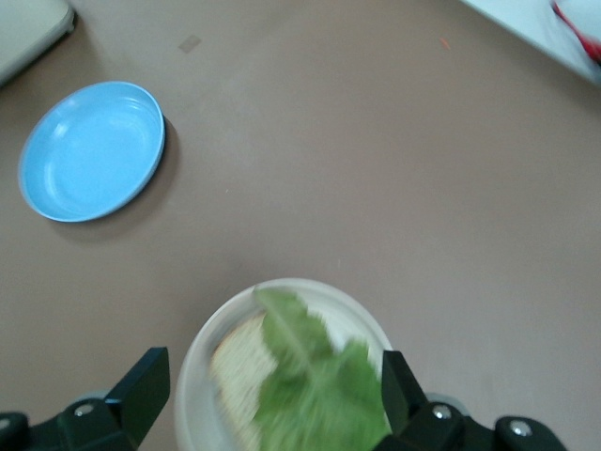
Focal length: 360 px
* **the plate at column 202, row 354 z distance from camera (millimeters):** 345
* **depth at the spot at column 461, row 347 (millimeters):** 324
* **distant one of the spot at column 313, row 290, the spot at column 266, row 90:** spot at column 266, row 90
* **farther of the spot at column 433, row 67 and the spot at column 555, row 194:** spot at column 433, row 67
* **distance camera to the spot at column 504, row 108 (millimeters):** 394
* **depth reading for the spot at column 326, row 39 (millimeters):** 473
